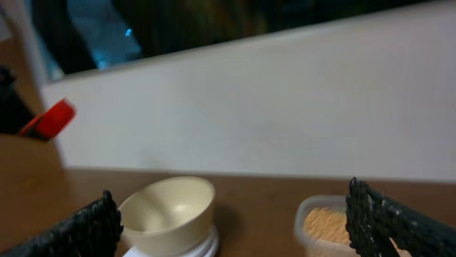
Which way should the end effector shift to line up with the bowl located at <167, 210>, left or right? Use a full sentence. Relative to my fingers, the bowl located at <167, 210> is on my left.
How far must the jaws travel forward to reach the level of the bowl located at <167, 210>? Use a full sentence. Measured along the approach axis, the fingertips are short of the bowl located at <167, 210> by 280 millimeters.
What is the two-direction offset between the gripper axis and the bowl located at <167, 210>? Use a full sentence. The in-plane displacement from the gripper axis to the bowl located at <167, 210> amounts to 120 millimeters left and 274 millimeters down.
